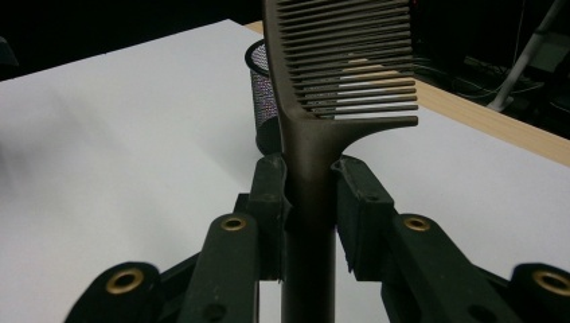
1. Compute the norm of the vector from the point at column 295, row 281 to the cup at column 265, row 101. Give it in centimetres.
19 centimetres.
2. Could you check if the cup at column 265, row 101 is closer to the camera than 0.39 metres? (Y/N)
Y.
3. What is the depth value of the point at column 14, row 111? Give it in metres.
0.37 metres.
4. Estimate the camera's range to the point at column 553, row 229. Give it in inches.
9 inches.
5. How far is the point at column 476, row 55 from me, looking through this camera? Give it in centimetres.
172 centimetres.
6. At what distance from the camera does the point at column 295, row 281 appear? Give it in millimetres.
92 millimetres.
